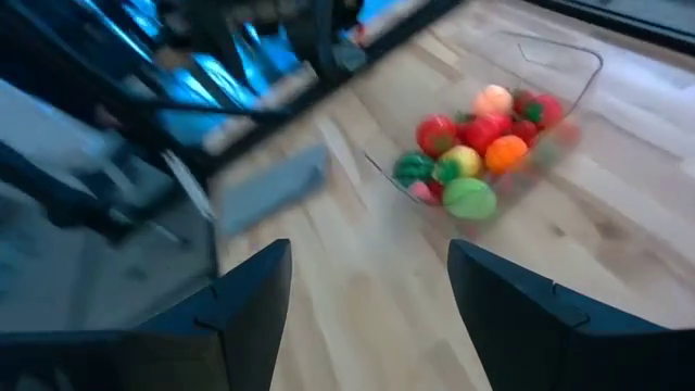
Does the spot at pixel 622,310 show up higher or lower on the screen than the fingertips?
Lower
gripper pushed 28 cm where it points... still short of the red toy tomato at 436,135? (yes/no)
Yes
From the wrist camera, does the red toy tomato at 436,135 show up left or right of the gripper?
right
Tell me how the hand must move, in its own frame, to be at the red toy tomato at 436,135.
11.0 cm right; 3.8 cm down; 38.1 cm forward
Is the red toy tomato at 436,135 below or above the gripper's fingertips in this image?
Above
